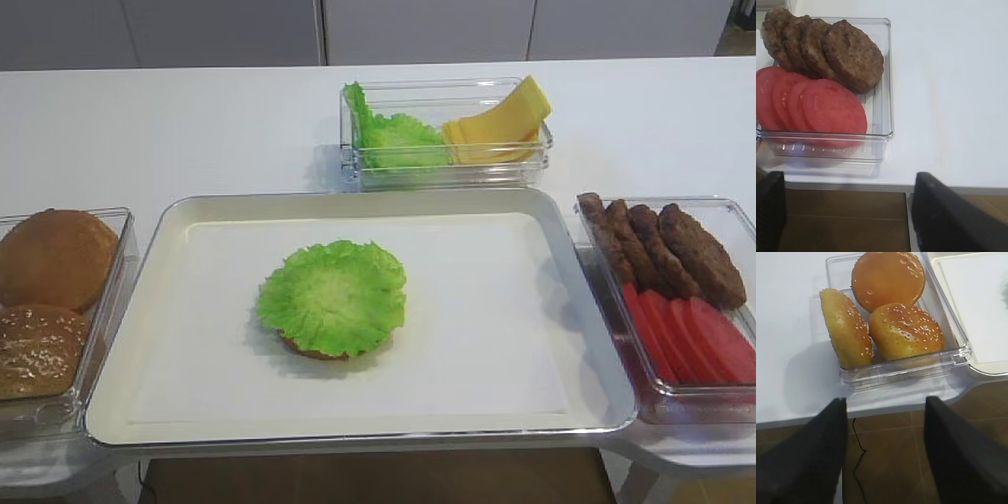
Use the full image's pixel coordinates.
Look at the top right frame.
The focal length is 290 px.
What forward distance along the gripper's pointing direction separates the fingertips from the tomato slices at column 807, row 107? That'd be 17.2cm.
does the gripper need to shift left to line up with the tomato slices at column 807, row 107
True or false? True
